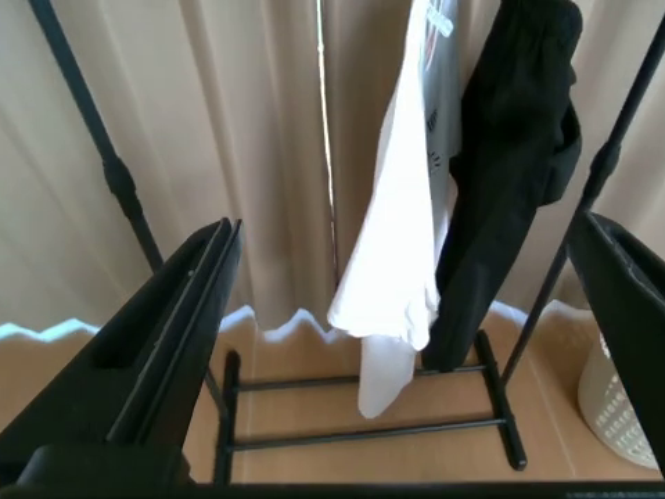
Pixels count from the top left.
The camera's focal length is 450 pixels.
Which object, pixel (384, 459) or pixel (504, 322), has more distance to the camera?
pixel (504, 322)
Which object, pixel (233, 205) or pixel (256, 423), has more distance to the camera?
pixel (256, 423)
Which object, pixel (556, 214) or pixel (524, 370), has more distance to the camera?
pixel (524, 370)
